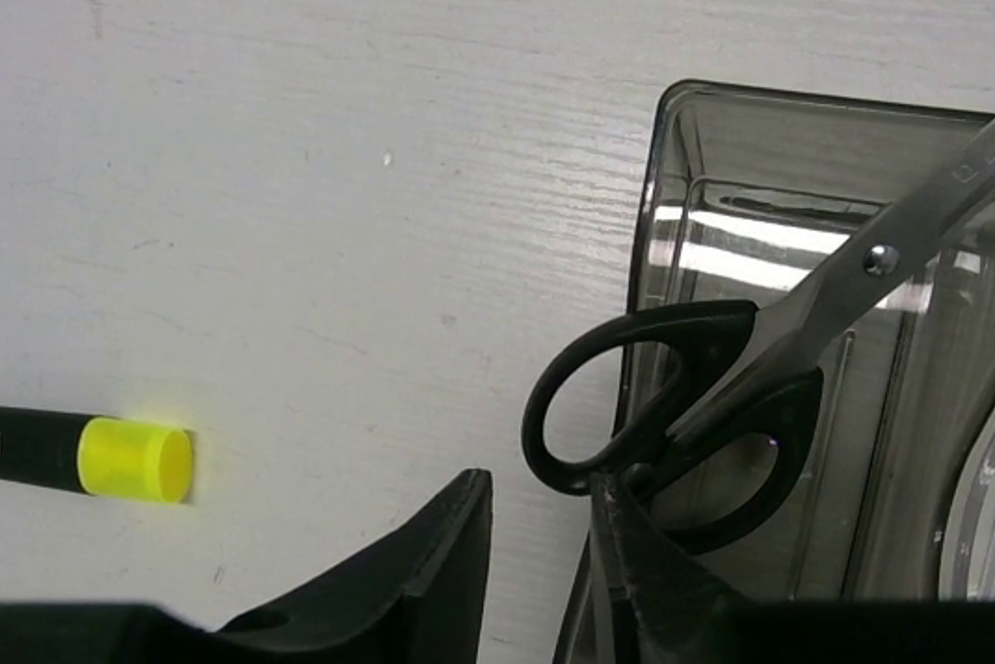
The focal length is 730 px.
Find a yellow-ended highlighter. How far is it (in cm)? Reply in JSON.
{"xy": [67, 452], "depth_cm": 24.3}
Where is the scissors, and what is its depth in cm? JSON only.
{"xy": [746, 378], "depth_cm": 15.7}
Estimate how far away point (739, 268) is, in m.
0.210
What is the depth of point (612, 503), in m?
0.120
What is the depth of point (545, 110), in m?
0.219
